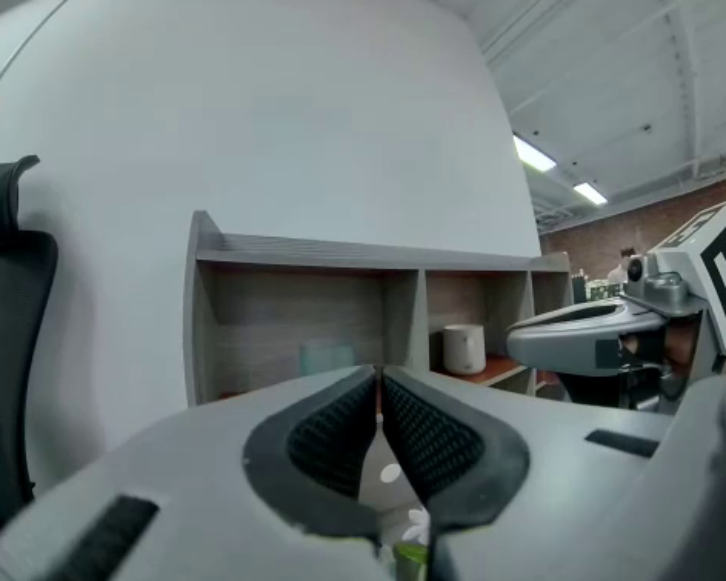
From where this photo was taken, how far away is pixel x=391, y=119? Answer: Roughly 18.7in from the viewpoint.
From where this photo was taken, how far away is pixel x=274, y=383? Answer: Roughly 14.7in from the viewpoint.
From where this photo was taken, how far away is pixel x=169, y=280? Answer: Roughly 12.4in from the viewpoint.
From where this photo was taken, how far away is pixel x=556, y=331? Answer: Roughly 4.7in from the viewpoint.
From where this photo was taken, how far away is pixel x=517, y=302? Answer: Roughly 18.7in from the viewpoint.
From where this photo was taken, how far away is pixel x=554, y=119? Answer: Roughly 57.7in from the viewpoint.
